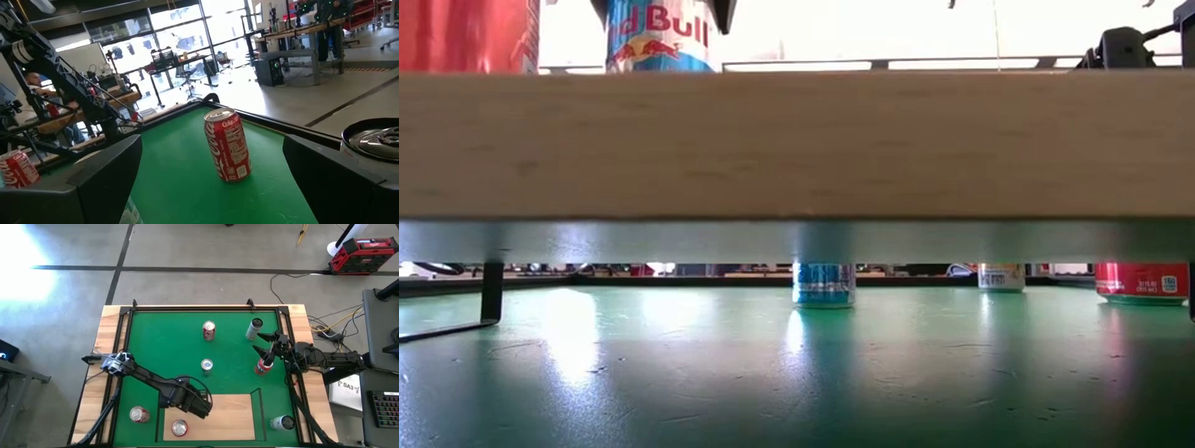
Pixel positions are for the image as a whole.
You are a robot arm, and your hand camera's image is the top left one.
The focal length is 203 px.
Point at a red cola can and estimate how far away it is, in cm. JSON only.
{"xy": [228, 144], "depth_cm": 31.8}
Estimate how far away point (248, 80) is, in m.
3.991
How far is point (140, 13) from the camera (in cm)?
421.5
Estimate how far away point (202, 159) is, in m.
0.443
